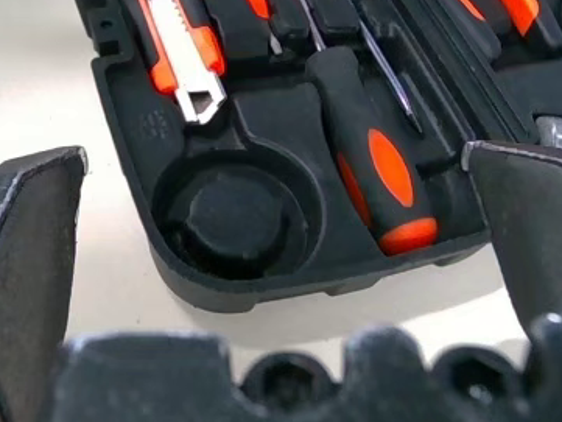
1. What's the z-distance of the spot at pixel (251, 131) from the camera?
It's 0.228 metres away.
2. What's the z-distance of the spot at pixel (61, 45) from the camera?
It's 0.261 metres away.
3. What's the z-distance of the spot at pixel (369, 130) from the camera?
It's 0.233 metres away.
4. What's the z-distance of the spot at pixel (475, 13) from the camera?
It's 0.275 metres away.
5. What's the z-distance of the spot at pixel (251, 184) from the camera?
It's 0.221 metres away.
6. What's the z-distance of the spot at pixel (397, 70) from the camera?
It's 0.268 metres away.
